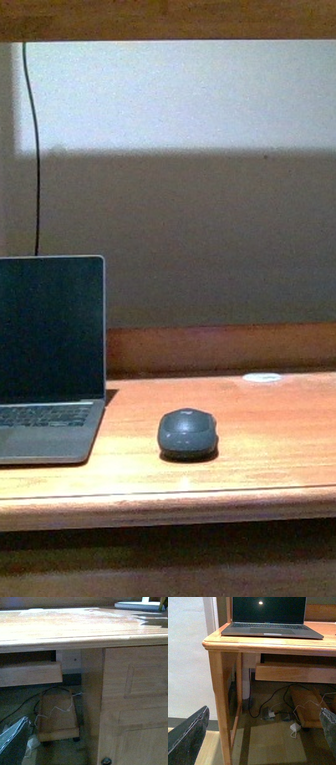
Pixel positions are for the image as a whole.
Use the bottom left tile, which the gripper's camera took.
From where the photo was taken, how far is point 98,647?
1.278ft

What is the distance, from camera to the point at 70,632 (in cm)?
41.4

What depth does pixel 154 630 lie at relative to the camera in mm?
417

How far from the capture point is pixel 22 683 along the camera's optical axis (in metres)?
0.40

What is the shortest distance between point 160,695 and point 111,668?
181mm

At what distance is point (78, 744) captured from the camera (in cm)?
112.2

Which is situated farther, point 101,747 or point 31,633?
point 101,747

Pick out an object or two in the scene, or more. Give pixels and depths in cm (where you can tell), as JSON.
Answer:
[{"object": "drawer", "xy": [162, 678], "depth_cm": 45.9}, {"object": "wheeled stand", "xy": [58, 720]}]

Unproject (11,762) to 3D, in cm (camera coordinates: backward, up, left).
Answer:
(-8.0, -3.9, 3.4)

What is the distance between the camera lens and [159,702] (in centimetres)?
50.5

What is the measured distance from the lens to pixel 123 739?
58.0cm

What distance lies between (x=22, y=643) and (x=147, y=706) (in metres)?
0.38

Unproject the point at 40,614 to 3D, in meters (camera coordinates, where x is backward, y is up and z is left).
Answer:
(-0.648, 0.247, 0.162)

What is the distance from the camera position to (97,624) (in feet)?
1.61

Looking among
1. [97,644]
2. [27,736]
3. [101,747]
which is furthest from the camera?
[101,747]

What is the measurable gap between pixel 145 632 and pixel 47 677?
9.97 inches

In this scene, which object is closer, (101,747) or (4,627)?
(4,627)

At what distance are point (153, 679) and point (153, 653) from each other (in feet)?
0.26
